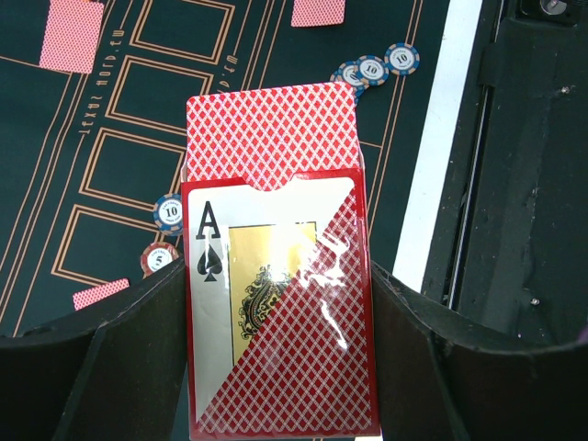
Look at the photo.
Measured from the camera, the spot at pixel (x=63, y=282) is 38.3 centimetres away.
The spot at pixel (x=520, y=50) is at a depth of 41.5 centimetres.
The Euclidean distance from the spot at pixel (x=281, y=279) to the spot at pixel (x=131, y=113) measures 36.8 centimetres.
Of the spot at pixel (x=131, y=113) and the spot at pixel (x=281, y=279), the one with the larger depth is the spot at pixel (x=131, y=113).
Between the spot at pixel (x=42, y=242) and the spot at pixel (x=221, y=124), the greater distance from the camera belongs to the spot at pixel (x=42, y=242).
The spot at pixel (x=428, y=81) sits 41.1 centimetres from the camera.
